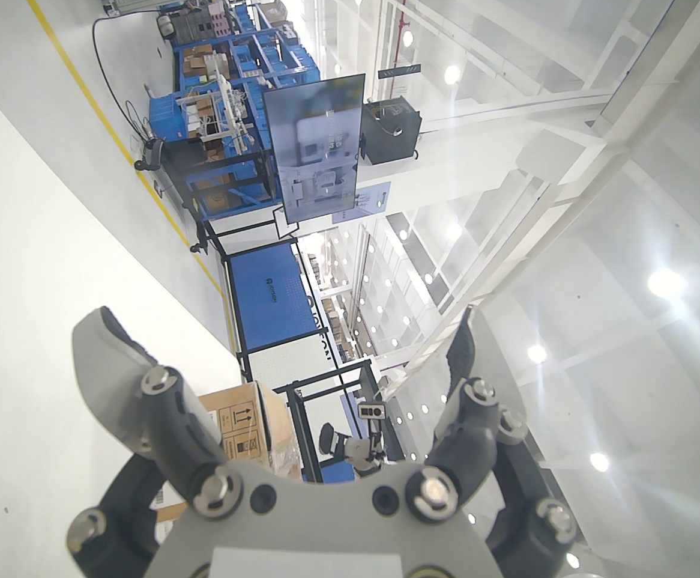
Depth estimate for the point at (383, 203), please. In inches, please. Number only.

159.4

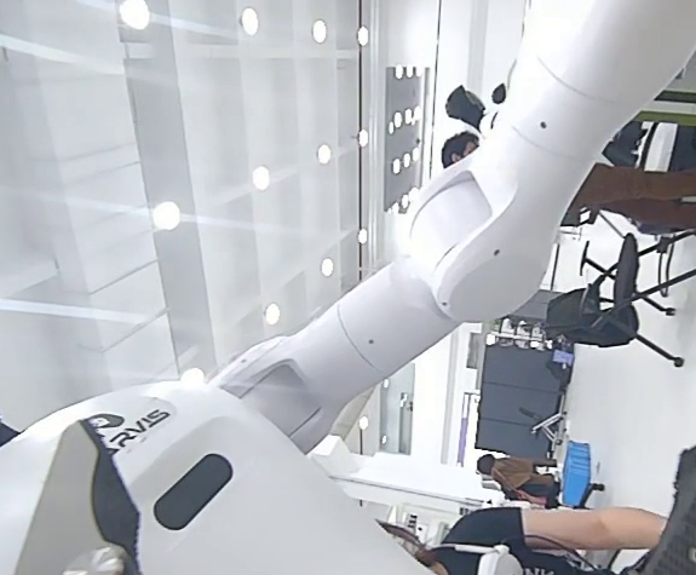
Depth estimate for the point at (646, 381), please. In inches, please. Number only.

134.5

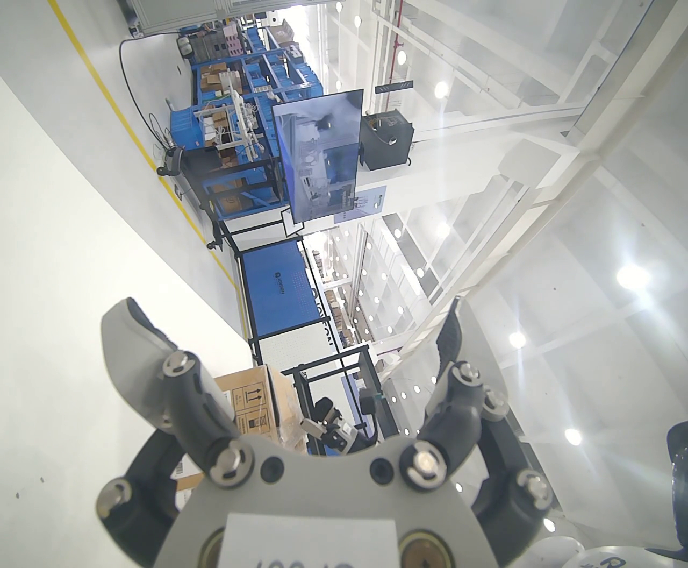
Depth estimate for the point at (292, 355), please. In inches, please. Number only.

132.9

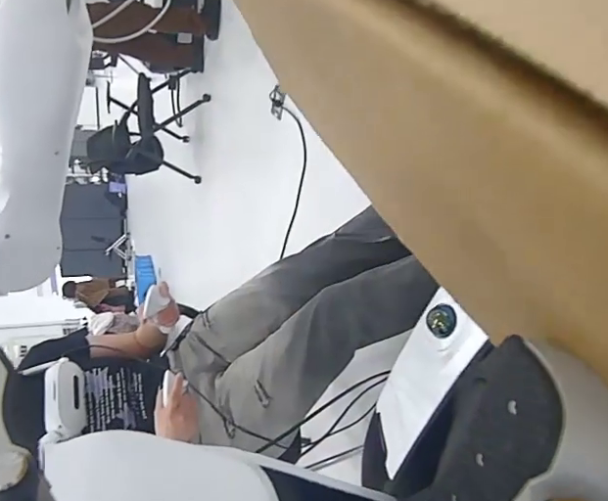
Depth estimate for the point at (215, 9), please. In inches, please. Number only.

107.1

